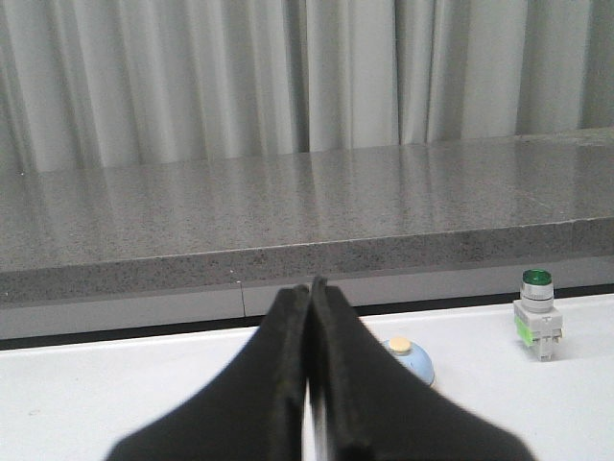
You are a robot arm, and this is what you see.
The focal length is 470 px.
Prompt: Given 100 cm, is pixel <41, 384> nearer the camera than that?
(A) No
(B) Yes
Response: (B)

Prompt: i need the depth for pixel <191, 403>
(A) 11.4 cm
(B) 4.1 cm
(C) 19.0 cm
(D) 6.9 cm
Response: (D)

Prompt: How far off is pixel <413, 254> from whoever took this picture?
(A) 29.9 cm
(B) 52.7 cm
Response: (B)

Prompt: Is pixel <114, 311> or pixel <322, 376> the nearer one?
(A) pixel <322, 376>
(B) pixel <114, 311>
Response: (A)

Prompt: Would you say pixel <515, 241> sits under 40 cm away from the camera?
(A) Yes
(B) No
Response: (B)

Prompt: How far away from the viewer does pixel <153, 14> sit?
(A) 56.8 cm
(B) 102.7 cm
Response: (B)

